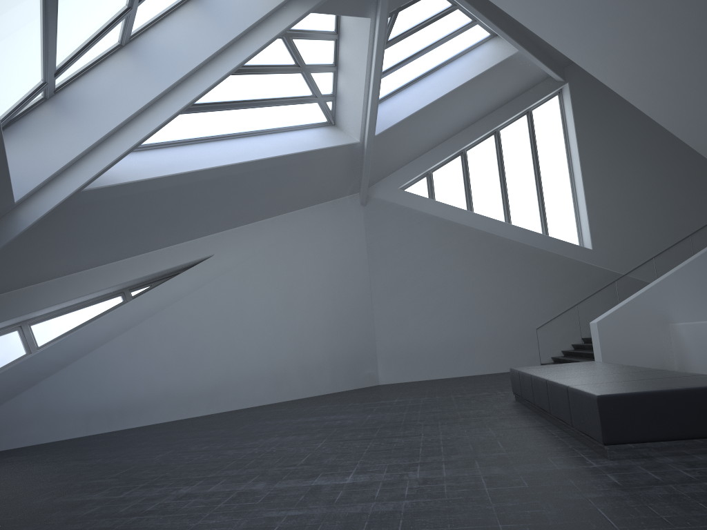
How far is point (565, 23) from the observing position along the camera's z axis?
12219 mm

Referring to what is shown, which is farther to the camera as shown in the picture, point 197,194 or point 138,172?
point 197,194

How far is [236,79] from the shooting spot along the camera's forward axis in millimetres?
13846

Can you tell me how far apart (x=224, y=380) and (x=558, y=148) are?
46.6 ft

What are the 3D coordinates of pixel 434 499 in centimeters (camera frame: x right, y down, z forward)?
(61, 176, 460)

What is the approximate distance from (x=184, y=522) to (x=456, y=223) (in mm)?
16169

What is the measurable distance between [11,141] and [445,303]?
1300cm

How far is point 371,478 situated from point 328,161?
12275 mm

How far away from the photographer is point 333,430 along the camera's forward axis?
29.7 feet

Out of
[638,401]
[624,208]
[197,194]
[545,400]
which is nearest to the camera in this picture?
[638,401]

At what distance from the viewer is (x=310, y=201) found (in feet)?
56.8

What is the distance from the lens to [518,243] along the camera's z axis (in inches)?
785

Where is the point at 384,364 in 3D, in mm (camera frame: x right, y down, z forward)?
(938, 3024, 18687)

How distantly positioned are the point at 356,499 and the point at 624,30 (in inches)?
390

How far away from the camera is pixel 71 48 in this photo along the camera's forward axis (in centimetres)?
938

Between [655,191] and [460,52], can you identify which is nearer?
[460,52]

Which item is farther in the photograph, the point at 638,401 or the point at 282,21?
the point at 282,21

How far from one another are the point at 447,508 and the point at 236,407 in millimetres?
10567

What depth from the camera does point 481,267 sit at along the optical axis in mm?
19637

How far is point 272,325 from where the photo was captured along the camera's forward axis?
1548 centimetres

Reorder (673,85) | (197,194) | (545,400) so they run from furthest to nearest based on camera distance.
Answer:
(197,194) → (673,85) → (545,400)

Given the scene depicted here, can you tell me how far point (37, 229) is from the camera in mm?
10754

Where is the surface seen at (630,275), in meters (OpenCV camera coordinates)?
(9.24, 0.36, 20.41)
